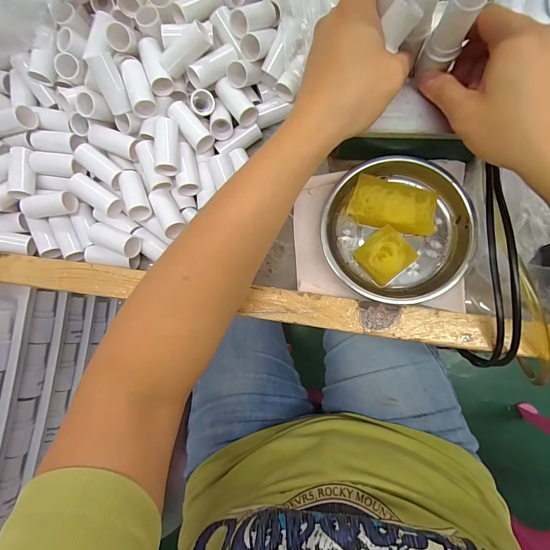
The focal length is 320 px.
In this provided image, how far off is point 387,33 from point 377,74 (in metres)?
0.032

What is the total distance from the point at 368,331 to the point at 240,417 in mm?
220

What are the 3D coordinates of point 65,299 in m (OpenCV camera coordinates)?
(-0.239, 0.028, 0.368)

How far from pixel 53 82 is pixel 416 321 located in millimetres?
397

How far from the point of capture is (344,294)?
0.960 feet

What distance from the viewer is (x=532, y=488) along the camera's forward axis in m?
0.803

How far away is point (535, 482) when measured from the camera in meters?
0.803

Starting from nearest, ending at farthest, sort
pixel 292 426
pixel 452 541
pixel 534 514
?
pixel 452 541
pixel 292 426
pixel 534 514

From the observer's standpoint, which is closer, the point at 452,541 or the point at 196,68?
the point at 452,541

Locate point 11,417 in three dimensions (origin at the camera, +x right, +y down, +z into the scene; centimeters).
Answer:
(-26.3, 14.2, 32.2)

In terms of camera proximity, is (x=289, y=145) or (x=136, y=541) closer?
(x=136, y=541)

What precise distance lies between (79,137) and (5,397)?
0.849ft

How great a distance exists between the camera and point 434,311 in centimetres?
27.2

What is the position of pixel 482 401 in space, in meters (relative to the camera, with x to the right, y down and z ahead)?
(0.541, 0.331, 0.841)

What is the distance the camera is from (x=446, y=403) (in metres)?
0.380

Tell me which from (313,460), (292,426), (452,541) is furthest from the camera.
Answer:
(292,426)

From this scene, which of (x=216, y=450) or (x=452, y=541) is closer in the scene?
(x=452, y=541)

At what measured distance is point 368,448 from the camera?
0.322m

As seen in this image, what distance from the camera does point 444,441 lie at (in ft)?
1.148

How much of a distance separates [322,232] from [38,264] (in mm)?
270

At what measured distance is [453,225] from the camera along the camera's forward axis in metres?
0.295

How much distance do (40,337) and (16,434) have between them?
98 mm

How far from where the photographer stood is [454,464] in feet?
1.107
